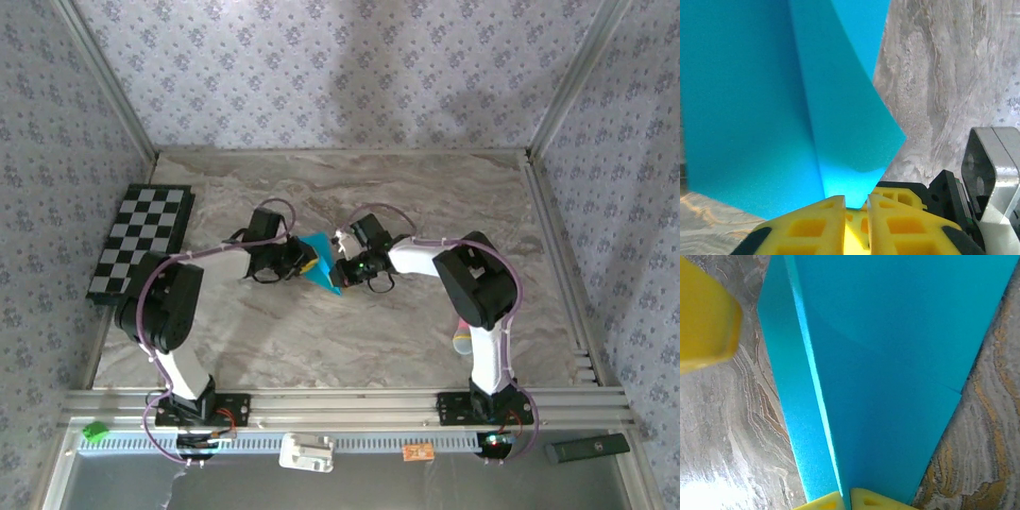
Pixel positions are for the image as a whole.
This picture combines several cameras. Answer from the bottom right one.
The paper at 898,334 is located 2.2 in from the end effector's fingertips.
